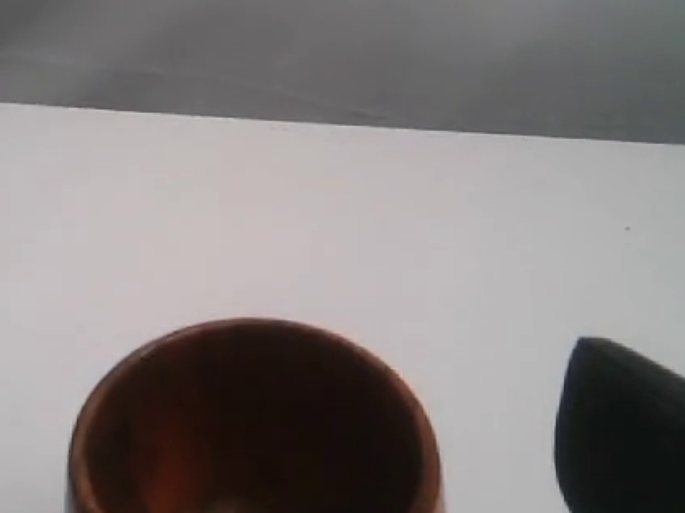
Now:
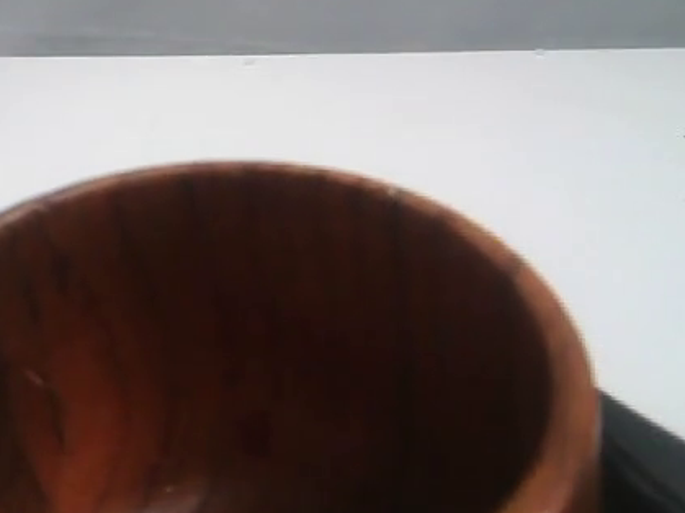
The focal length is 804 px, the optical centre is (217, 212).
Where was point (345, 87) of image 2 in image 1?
[362, 162]
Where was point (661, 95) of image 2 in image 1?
[619, 191]
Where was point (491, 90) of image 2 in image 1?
[480, 175]
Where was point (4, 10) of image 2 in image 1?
[77, 48]
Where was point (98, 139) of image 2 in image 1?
[160, 198]
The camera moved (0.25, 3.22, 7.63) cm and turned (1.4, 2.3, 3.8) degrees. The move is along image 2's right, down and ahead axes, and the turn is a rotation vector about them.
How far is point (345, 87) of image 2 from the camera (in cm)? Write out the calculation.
In image 1: (362, 162)
Lens distortion: small
Without the rotation = (362, 162) rotated by (-1.4, -2.3, -3.8) degrees = (326, 174)
Shift in y = 174 - 87 = 87 px
Pixels from centre = 174 - 212 = -38 px
Depth = (focal length * move down - pixels from centre * move ahead) / shift = (804 * 3.22 - (-38) * 7.63) / 87 = (2588.88 - (-289.94)) / 87 = 2878.82 / 87 = 33.1 cm
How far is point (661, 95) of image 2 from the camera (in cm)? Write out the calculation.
In image 1: (619, 191)
Lens distortion: small
Without the rotation = (619, 191) rotated by (-1.4, -2.3, -3.8) degrees = (578, 186)
Shift in y = 186 - 95 = 91 px
Pixels from centre = 186 - 212 = -26 px
Depth = (focal length * move down - pixels from centre * move ahead) / shift = (804 * 3.22 - (-26) * 7.63) / 91 = (2588.88 - (-198.38)) / 91 = 2787.26 / 91 = 30.6 cm
